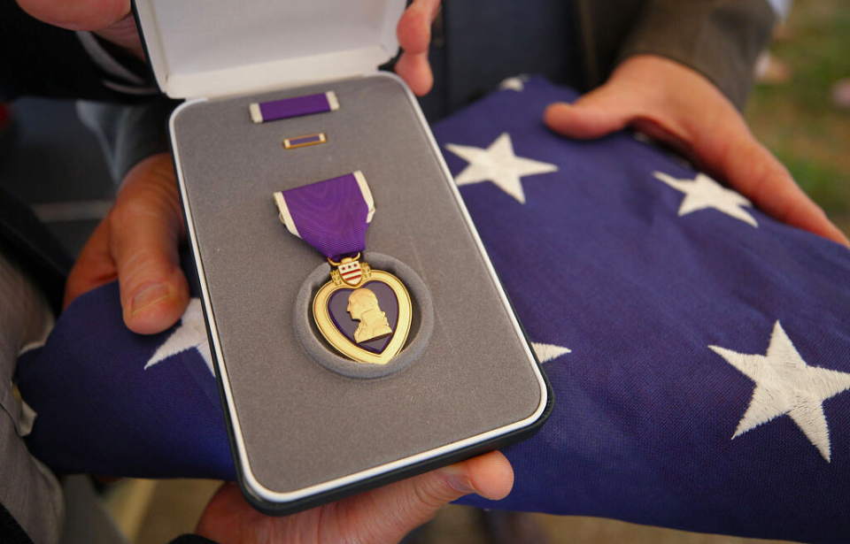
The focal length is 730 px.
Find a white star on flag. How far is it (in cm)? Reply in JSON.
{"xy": [498, 166], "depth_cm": 32.9}
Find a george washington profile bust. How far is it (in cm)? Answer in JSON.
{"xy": [367, 316], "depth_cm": 24.7}
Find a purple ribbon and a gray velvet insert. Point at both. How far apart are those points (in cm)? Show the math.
Purple ribbon: at (329, 214), depth ≈ 26.1 cm
Gray velvet insert: at (280, 263), depth ≈ 25.6 cm
Difference in the image plane ≈ 2.4 cm
Depth difference = 26.1 - 25.6 = 0.5 cm
Total distance = sqrt(difference in the image plane^2 + depth difference^2) = sqrt(2.4^2 + 0.5^2) = 2.5 cm
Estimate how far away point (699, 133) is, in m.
0.354
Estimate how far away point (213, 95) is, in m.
0.304
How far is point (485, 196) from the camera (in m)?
0.315
